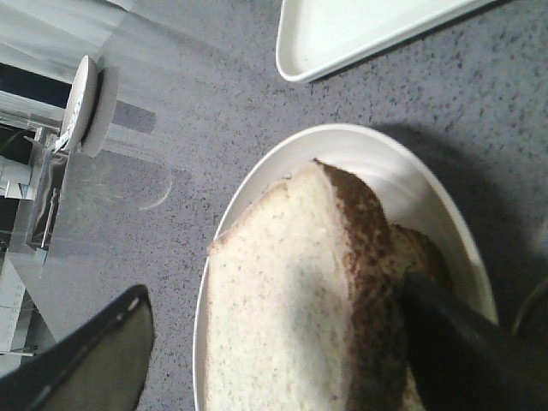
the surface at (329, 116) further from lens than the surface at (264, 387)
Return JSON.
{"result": true}
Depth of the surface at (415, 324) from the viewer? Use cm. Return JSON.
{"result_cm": 10.4}
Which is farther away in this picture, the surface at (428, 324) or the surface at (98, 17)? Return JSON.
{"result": "surface at (98, 17)"}
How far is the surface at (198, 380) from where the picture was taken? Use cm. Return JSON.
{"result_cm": 25.1}
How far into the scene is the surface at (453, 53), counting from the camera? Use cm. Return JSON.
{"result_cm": 18.9}
